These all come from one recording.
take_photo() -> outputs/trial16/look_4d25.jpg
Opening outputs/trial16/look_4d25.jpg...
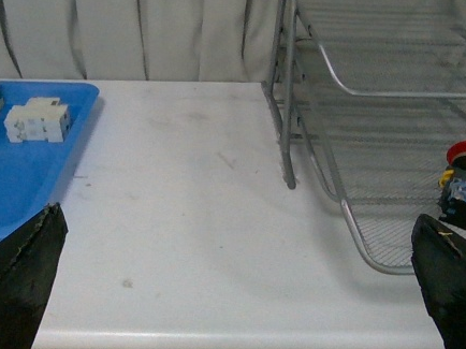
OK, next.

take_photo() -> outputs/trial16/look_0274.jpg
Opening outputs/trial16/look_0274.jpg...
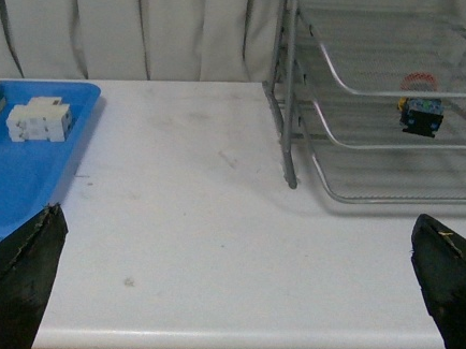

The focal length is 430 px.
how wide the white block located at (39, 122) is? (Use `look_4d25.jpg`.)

8.1 centimetres

